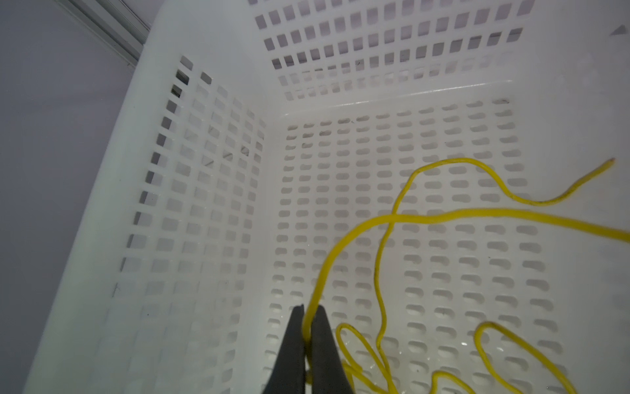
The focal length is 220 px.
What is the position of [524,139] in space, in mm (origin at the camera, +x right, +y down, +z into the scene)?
(137, -32, 142)

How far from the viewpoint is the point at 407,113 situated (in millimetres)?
173

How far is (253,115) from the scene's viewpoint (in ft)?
0.615

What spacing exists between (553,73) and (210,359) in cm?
26.3

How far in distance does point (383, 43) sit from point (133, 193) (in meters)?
0.173

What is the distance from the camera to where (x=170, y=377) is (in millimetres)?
118

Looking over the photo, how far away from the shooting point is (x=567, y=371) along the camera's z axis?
0.359 feet

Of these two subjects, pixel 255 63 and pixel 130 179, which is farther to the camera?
pixel 255 63

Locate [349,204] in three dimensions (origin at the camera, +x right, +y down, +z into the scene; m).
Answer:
(0.030, 0.007, 0.168)

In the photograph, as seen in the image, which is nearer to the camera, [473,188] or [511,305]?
[511,305]

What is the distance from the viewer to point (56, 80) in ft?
0.694

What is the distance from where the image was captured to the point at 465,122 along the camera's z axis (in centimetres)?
15.8

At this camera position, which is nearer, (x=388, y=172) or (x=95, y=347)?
(x=95, y=347)

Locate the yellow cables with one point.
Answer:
(385, 218)

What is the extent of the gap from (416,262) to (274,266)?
0.101 metres

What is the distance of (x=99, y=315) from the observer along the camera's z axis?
96mm

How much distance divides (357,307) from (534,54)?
0.186 metres

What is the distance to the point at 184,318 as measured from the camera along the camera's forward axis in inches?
5.00
